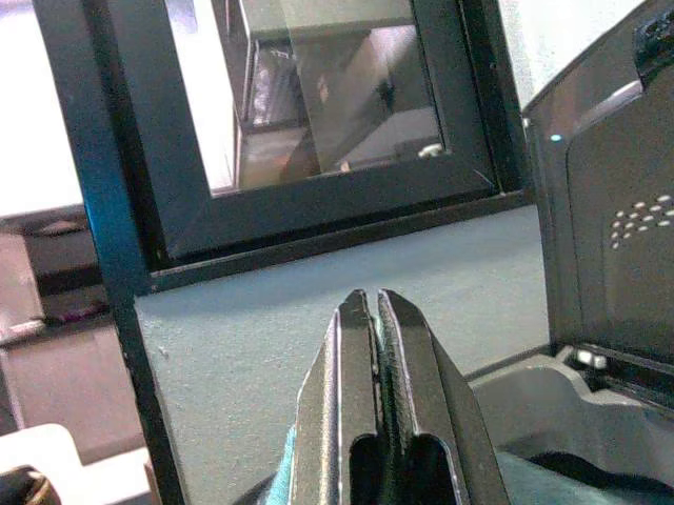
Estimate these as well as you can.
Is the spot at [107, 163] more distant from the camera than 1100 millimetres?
no
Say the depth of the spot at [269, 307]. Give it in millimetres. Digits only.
560
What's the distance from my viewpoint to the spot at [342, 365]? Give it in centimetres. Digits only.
7.7
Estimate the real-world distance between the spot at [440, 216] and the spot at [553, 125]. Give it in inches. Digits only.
8.4
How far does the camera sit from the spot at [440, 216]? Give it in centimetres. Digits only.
64.7
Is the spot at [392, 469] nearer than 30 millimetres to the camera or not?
no
